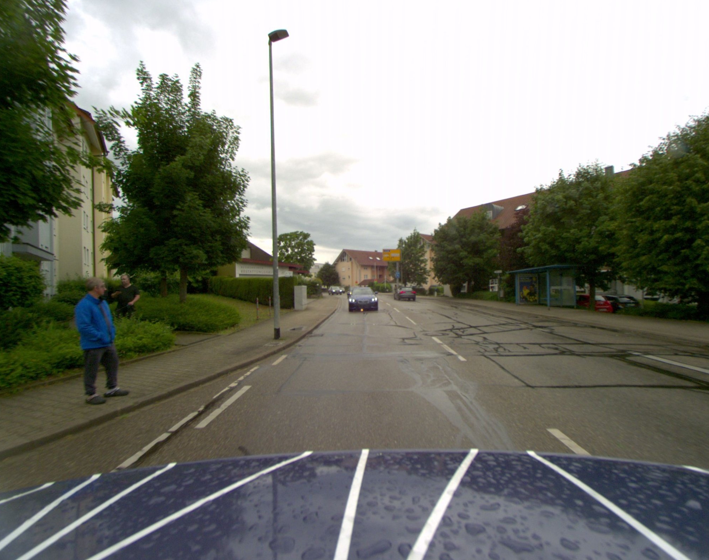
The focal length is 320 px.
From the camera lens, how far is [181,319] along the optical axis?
413 inches

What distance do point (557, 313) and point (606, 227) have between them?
5528 millimetres

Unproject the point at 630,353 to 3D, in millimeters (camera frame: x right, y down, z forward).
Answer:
(7236, 1921, 8125)

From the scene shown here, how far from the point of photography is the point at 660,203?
1123 cm

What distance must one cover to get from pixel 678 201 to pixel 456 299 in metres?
26.2

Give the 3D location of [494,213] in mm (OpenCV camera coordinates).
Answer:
(16880, -7967, 38191)

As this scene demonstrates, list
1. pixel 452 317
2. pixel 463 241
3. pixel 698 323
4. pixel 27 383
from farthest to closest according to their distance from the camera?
pixel 463 241 → pixel 452 317 → pixel 698 323 → pixel 27 383

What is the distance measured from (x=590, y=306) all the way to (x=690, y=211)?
29.7 feet

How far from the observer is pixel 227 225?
11368mm

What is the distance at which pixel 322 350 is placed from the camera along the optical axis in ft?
28.1

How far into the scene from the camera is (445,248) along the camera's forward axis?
31.4 m

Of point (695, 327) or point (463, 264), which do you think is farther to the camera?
point (463, 264)

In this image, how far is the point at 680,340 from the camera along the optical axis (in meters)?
9.51

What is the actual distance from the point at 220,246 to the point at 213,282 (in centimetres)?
2805

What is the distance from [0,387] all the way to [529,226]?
82.4 feet

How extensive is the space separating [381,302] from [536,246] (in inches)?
737

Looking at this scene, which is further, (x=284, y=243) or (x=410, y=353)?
(x=284, y=243)

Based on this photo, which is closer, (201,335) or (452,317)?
(201,335)

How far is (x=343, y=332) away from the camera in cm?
1154

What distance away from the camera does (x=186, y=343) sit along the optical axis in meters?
9.23

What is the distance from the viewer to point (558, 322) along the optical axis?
14.8m

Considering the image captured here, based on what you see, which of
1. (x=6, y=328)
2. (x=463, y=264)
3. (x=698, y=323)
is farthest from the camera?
(x=463, y=264)

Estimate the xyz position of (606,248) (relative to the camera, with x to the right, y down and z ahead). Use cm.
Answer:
(1491, -186, 1851)
